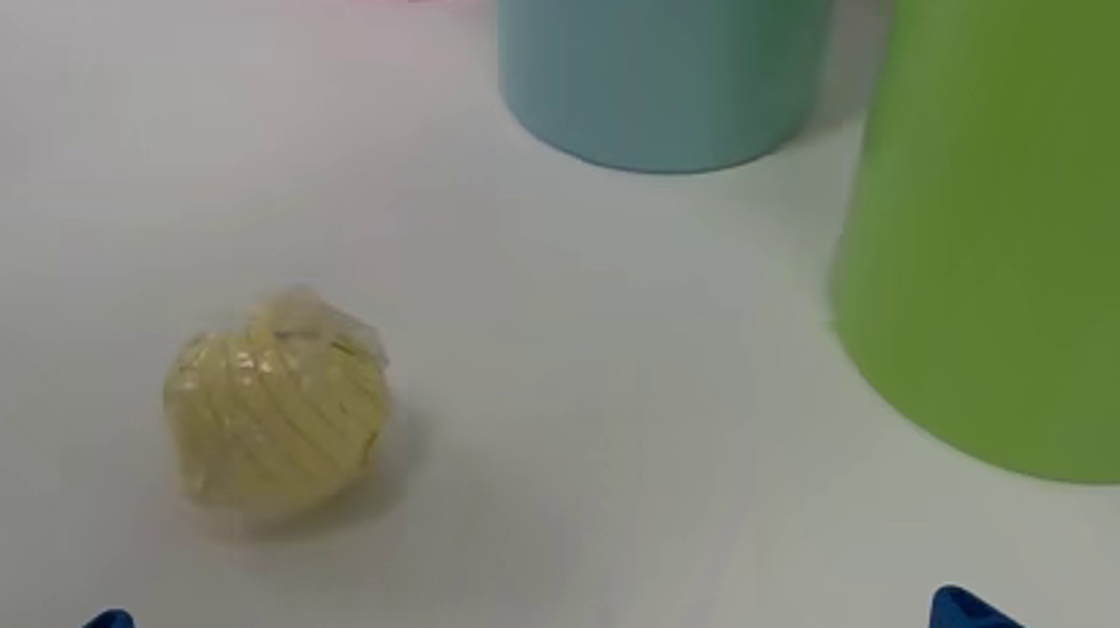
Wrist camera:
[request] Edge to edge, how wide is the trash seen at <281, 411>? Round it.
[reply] ~7 centimeters
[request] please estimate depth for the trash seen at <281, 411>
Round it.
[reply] ~31 centimeters
